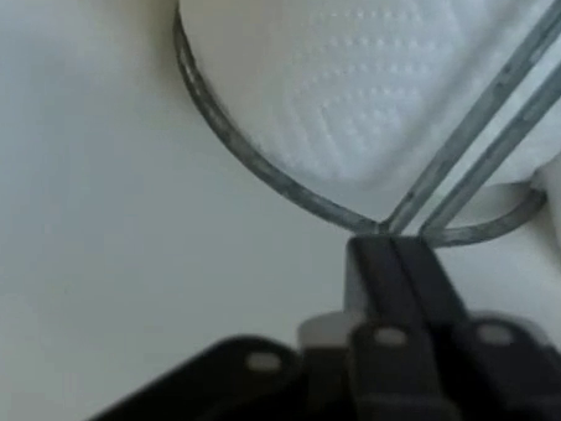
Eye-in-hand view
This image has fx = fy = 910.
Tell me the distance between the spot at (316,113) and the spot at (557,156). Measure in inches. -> 3.0 in
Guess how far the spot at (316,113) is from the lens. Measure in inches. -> 8.7 in
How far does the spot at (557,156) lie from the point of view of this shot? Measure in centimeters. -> 25.4 cm
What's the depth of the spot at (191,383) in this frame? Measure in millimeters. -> 115 mm
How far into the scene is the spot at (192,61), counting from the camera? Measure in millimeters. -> 249 mm
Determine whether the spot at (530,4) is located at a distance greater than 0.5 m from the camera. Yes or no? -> no
